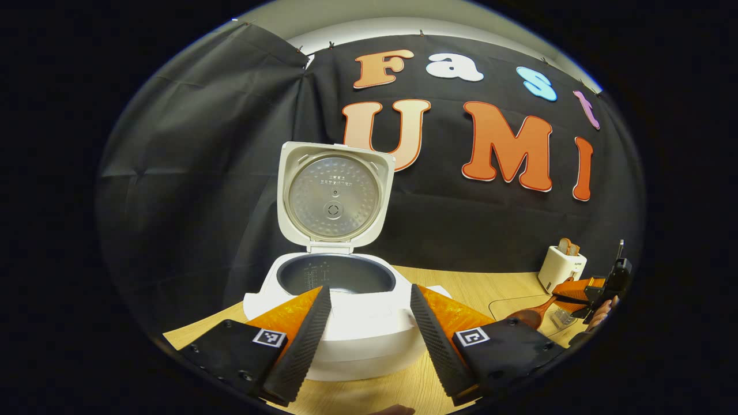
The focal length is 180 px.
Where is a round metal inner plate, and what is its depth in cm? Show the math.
Position in the image: (334, 189)
Edges: (290, 186), (378, 208)
Apparent size = √((378 − 290)² + (208 − 186)²) = 91 px
Physical size ≈ 19.7 cm
Distance from the camera = focal length × physical size / apparent size = 180 × 19.7 / 91 = 39.0 cm
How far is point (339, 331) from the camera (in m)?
0.117
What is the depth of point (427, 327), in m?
0.089
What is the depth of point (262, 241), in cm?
62.3
